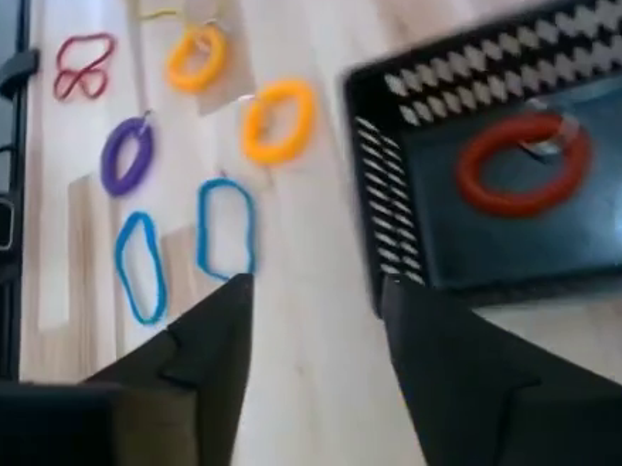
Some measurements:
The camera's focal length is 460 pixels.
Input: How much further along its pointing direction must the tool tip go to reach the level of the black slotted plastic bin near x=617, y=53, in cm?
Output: Looks like 10.7 centimeters.
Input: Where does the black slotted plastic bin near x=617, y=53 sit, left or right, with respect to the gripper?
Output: Right, as far as I can tell.
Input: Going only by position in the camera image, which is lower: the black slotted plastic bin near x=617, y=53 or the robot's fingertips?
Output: The robot's fingertips are lower in the camera image.
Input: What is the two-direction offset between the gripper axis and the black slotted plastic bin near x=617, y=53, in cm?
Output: It's 13.2 centimeters right and 5.2 centimeters up in the gripper's frame.
